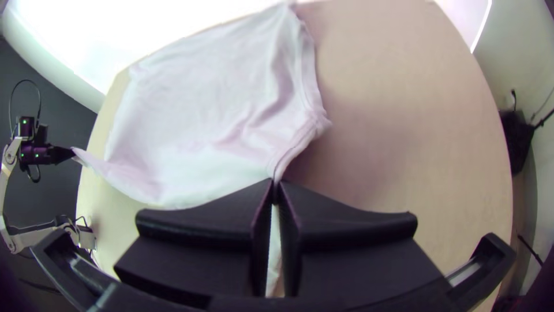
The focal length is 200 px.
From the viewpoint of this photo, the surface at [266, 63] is 31 centimeters away.
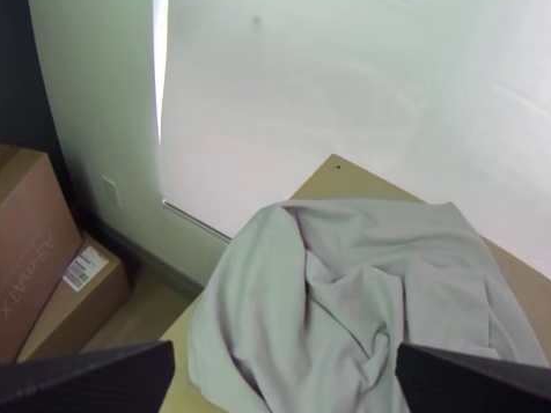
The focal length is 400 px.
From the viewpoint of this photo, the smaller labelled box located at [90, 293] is 115 centimeters away.
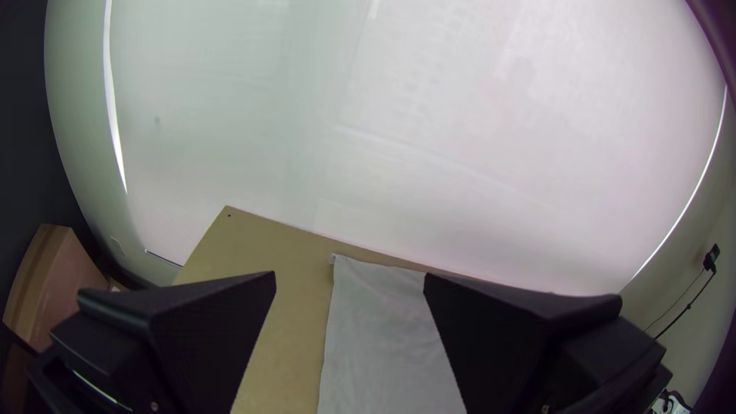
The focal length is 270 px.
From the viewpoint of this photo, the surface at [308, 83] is 39 centimeters away.
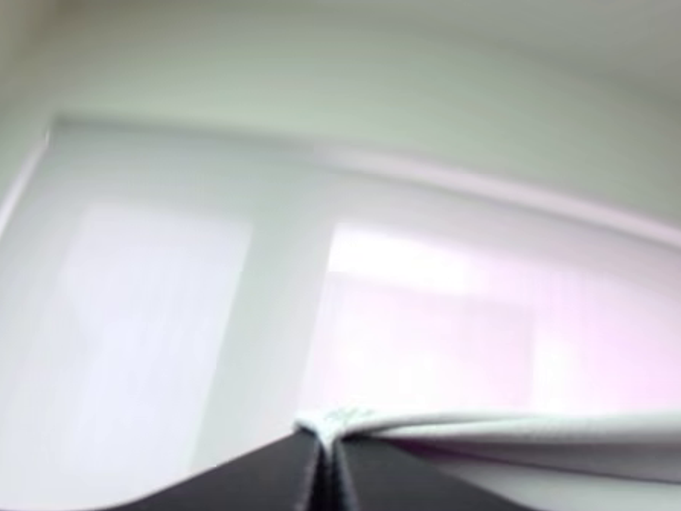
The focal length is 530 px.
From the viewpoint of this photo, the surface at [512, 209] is 89 centimeters away.
